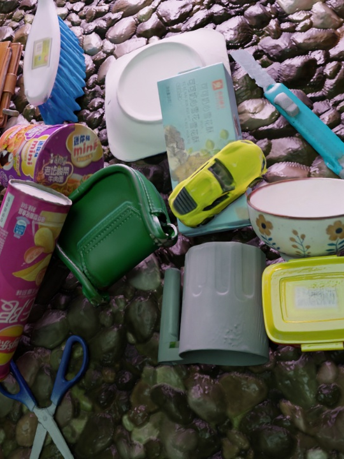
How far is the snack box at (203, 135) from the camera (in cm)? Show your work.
Edge pixels: (192, 70), (217, 233)
Actual size ≈ 17.5 cm
Size in pixels = √((217 - 192)² + (233 - 70)²) = 165 px
Focal length ≈ 580 px
Depth = focal length · actual size / size in pixels = 580 · 17.5 / 165 = 61.5 cm
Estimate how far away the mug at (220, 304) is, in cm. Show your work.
Edge pixels: (213, 242), (213, 364)
Actual size ≈ 12.0 cm
Size in pixels = 364 - 242 = 122 px
Depth = focal length · actual size / size in pixels = 580 · 12.0 / 122 = 57.0 cm
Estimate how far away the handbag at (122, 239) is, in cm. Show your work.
Edge pixels: (65, 265), (156, 189)
Actual size ≈ 12.7 cm
Size in pixels = √((156 - 65)² + (265 - 189)²) = 119 px
Depth = focal length · actual size / size in pixels = 580 · 12.7 / 119 = 61.9 cm
